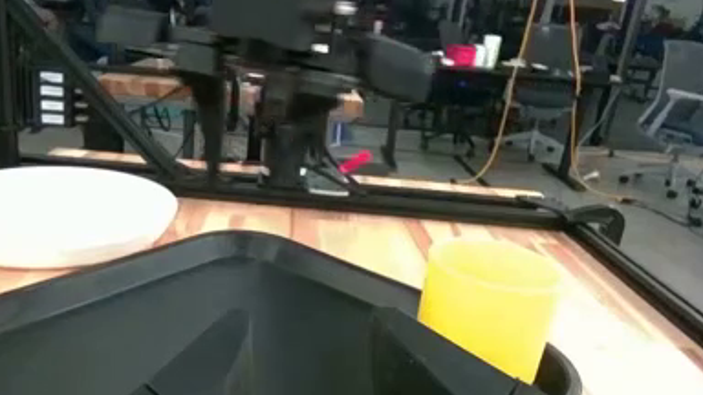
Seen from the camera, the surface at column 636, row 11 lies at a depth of 4.67m.
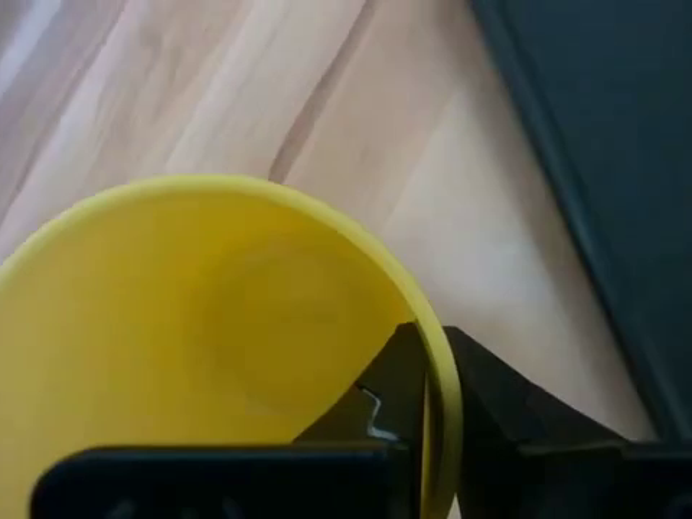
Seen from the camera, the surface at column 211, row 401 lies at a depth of 0.15m.
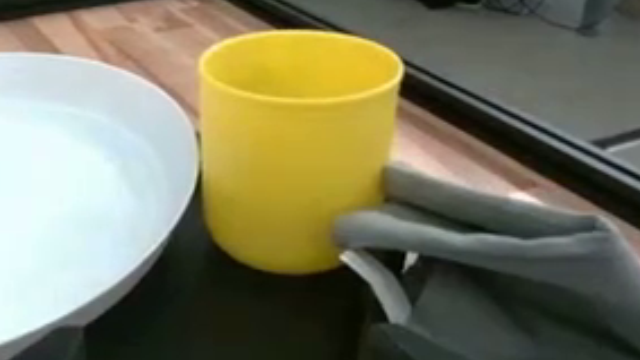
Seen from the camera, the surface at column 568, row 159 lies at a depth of 0.43m.
